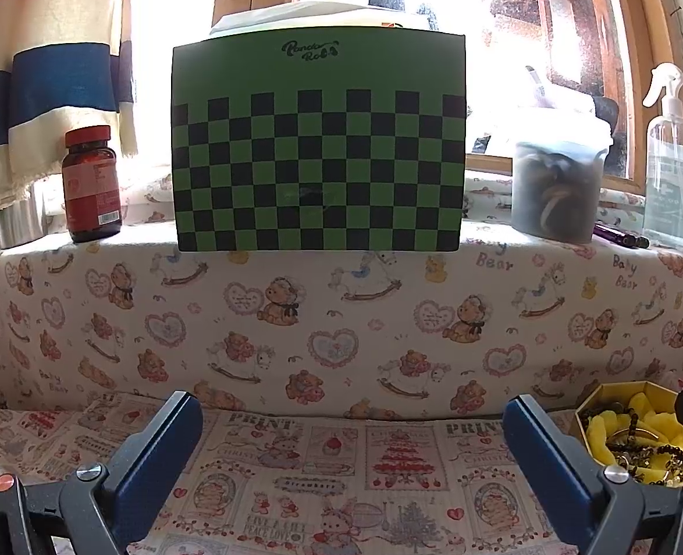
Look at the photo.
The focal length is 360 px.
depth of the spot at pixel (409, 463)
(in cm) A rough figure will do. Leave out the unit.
22
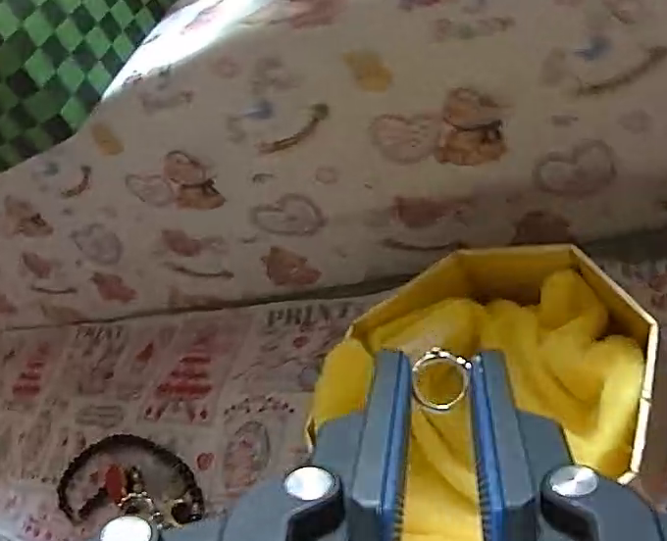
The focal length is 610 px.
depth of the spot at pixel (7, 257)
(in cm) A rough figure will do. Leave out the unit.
37
